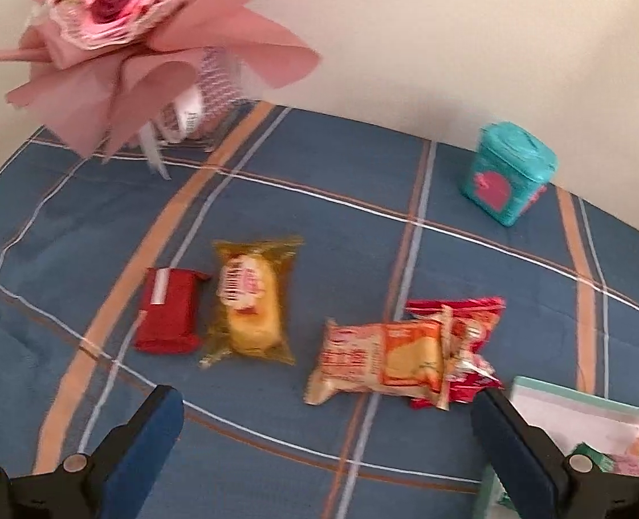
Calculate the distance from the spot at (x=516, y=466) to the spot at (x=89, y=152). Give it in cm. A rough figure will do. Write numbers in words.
Thirty-eight centimetres.
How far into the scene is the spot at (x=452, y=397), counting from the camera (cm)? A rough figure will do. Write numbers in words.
Twenty-two centimetres.
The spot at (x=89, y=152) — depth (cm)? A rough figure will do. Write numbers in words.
Twenty-seven centimetres.
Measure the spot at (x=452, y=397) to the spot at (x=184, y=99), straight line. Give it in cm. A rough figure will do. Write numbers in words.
Thirty-two centimetres.
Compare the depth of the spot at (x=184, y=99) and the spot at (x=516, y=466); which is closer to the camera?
The spot at (x=516, y=466).
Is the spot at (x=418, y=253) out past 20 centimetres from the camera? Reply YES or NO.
YES.
